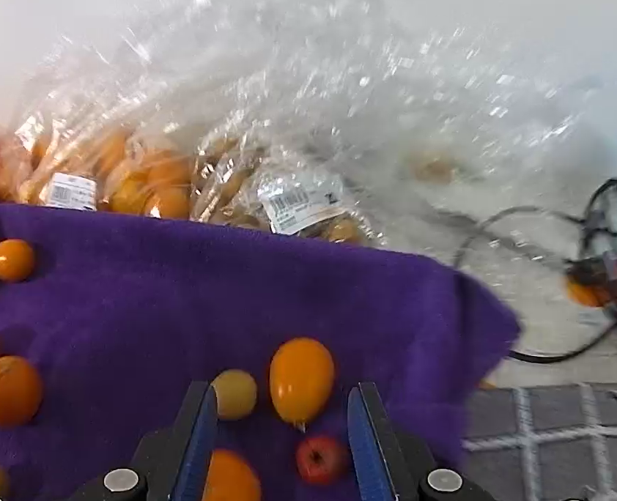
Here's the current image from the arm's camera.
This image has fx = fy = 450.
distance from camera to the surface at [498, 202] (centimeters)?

Somewhere near 30.9 cm.

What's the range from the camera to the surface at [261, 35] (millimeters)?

300 mm, roughly.

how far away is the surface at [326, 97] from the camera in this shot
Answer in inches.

It's roughly 11.7 in from the lens.

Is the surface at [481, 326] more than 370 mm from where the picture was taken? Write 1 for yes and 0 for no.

0

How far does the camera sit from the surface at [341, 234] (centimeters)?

28.0 cm or so.

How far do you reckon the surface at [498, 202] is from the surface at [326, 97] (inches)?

Roughly 5.7 in.

